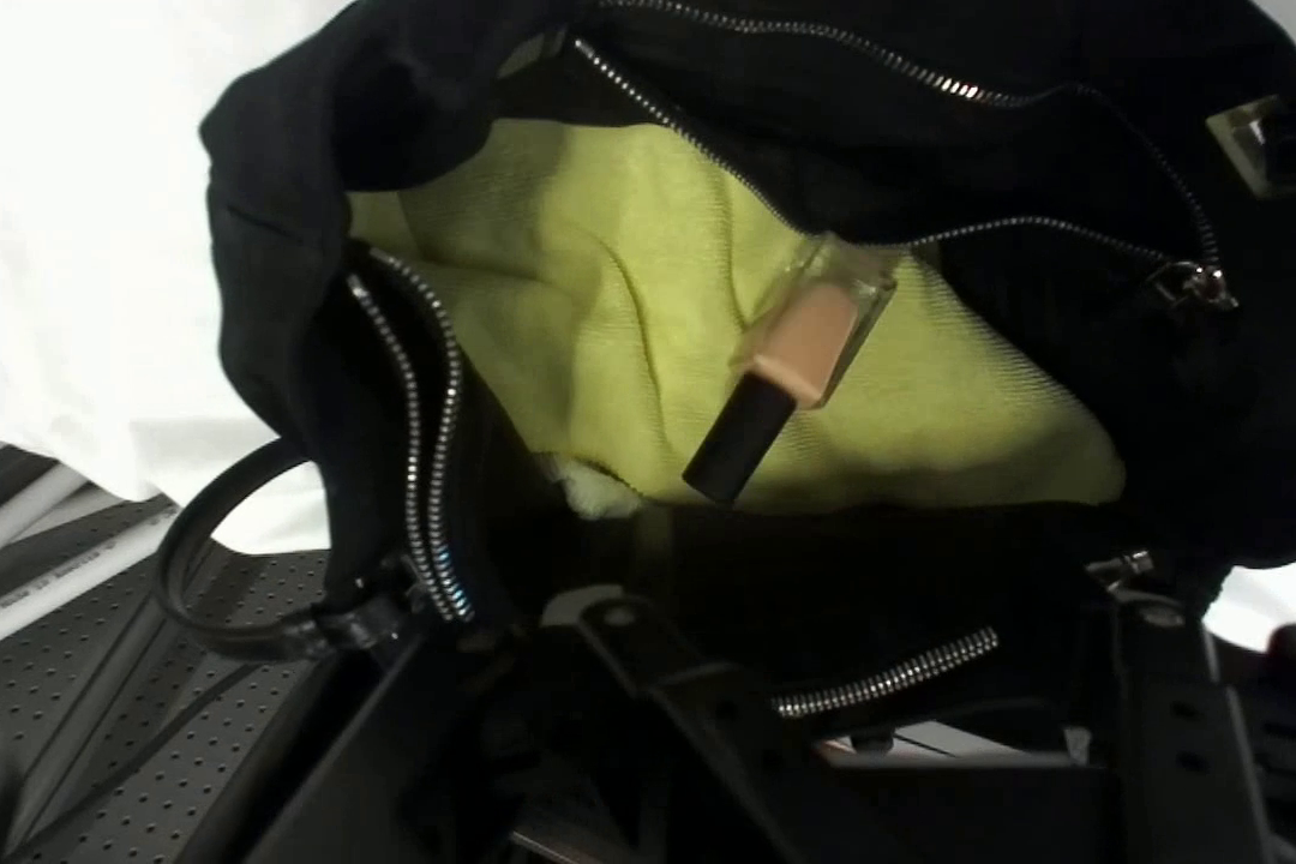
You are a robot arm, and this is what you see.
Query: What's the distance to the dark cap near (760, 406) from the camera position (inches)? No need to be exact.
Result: 10 in, roughly.
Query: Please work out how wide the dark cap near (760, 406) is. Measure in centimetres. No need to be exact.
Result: 2 cm or so.
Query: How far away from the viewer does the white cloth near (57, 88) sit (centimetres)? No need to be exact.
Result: 32 cm, roughly.
